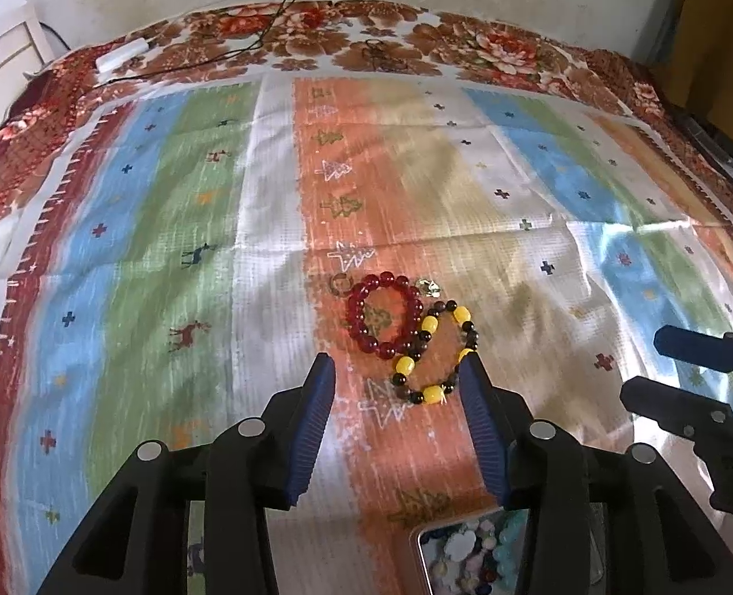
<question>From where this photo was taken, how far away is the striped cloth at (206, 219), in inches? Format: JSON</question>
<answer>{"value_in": 12.5}</answer>
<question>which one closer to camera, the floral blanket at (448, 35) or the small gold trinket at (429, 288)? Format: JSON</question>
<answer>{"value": "small gold trinket"}</answer>
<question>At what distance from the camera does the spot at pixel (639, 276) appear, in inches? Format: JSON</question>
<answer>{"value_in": 13.2}</answer>
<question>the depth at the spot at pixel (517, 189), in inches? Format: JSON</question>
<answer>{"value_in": 15.5}</answer>
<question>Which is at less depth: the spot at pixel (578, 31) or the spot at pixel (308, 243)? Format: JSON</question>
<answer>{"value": "spot at pixel (308, 243)"}</answer>
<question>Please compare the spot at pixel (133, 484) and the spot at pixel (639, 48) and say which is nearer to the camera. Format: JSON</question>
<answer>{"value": "spot at pixel (133, 484)"}</answer>
